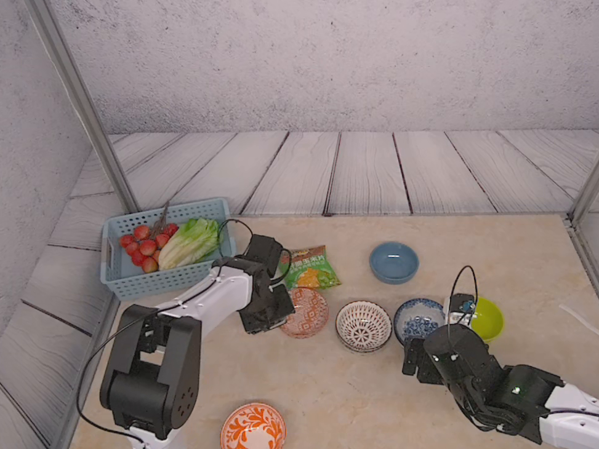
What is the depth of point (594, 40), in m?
0.93
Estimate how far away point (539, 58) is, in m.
0.95
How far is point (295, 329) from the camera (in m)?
1.00
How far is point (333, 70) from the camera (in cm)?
97.2
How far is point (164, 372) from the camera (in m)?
0.52
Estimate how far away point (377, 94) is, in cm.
101.4
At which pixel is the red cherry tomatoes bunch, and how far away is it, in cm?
(142, 246), 112.2 cm
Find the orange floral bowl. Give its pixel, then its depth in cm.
(253, 435), 85.4 cm
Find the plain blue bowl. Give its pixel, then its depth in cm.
(393, 262), 111.3 cm
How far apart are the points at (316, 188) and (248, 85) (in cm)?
31.7
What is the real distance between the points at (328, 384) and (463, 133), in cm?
64.6
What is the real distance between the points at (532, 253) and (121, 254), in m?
1.02
